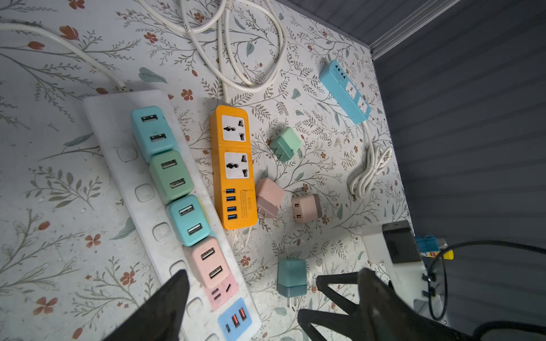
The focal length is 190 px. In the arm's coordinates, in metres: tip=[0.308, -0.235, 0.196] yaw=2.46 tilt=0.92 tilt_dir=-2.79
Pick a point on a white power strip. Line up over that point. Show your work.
White power strip: at (109, 109)
Where the gripper would land: (209, 256)
Gap right in the image ~ -0.101 m
Gap up in the image ~ 0.131 m
Image right, in the arm's axes = (cos(yaw), sin(yaw)) = (cos(2.46), sin(2.46)) = (-0.777, 0.630)
Image up, in the arm's axes = (-sin(yaw), cos(yaw)) = (-0.630, -0.777)
Move = gap right * image right + gap up * image up = -0.101 * (-0.777, 0.630) + 0.131 * (-0.630, -0.777) = (-0.004, -0.165) m
Goal = tip + move = (0.308, -0.235) + (-0.004, -0.165) = (0.304, -0.400) m
Length of the move = sqrt((-0.004)**2 + (-0.165)**2) = 0.165 m
Lined up already (within 0.02 m)? 0.165 >= 0.02, so no
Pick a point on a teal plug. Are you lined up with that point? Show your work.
Teal plug: at (287, 142)
Where the gripper would land: (209, 256)
Gap right in the image ~ 0.129 m
Gap up in the image ~ 0.156 m
Image right, in the arm's axes = (cos(yaw), sin(yaw)) = (cos(2.46), sin(2.46)) = (-0.777, 0.630)
Image up, in the arm's axes = (-sin(yaw), cos(yaw)) = (-0.630, -0.777)
Move = gap right * image right + gap up * image up = 0.129 * (-0.777, 0.630) + 0.156 * (-0.630, -0.777) = (-0.199, -0.040) m
Goal = tip + move = (0.308, -0.235) + (-0.199, -0.040) = (0.109, -0.275) m
Length of the move = sqrt((-0.199)**2 + (-0.040)**2) = 0.203 m
Lined up (within 0.02 m)? 0.203 >= 0.02, so no
